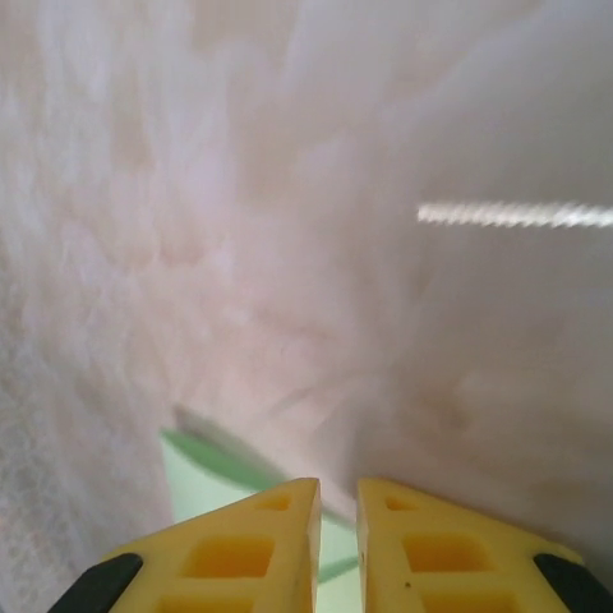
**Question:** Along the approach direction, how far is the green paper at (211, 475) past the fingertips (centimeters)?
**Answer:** About 2.3 cm, forward only.

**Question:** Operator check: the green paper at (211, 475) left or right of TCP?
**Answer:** It's left for the green paper at (211, 475).

